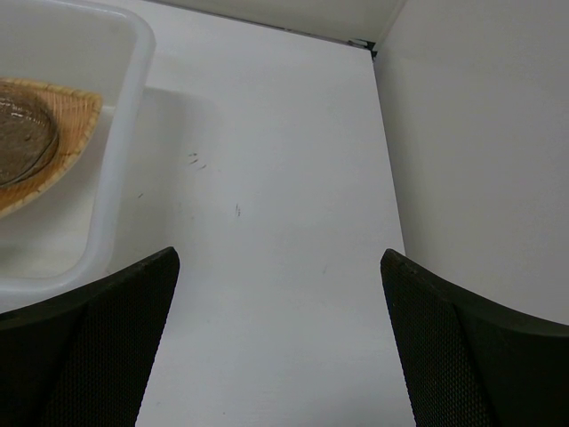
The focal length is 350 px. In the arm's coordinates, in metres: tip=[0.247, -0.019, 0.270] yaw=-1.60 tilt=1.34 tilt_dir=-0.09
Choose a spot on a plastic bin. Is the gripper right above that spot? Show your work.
Plastic bin: pixel (87, 46)
Where the gripper would land: (230, 333)
Error right in the picture: about -0.196 m
Error up in the picture: about 0.296 m
Picture right, in the arm's axes = (cos(yaw), sin(yaw)) = (cos(-1.60), sin(-1.60)) = (-0.029, -1.000)
Picture up, in the arm's axes = (-sin(yaw), cos(yaw)) = (1.000, -0.029)
Move = error right * picture right + error up * picture up = -0.196 * (-0.029, -1.000) + 0.296 * (1.000, -0.029) = (0.302, 0.187) m
New position = tip + move = (0.247, -0.019) + (0.302, 0.187) = (0.549, 0.168) m
Distance to move = sqrt(0.302^2 + 0.187^2) = 0.355 m
Lined up (within 0.02 m)? 0.355 >= 0.02, so no
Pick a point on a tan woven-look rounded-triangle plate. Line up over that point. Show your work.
Tan woven-look rounded-triangle plate: pixel (76, 108)
Where the gripper would land: (230, 333)
Error right in the picture: about -0.200 m
Error up in the picture: about 0.231 m
Picture right, in the arm's axes = (cos(yaw), sin(yaw)) = (cos(-1.60), sin(-1.60)) = (-0.029, -1.000)
Picture up, in the arm's axes = (-sin(yaw), cos(yaw)) = (1.000, -0.029)
Move = error right * picture right + error up * picture up = -0.200 * (-0.029, -1.000) + 0.231 * (1.000, -0.029) = (0.237, 0.193) m
New position = tip + move = (0.247, -0.019) + (0.237, 0.193) = (0.484, 0.174) m
Distance to move = sqrt(0.237^2 + 0.193^2) = 0.306 m
Lined up already (within 0.02 m)? 0.306 >= 0.02, so no
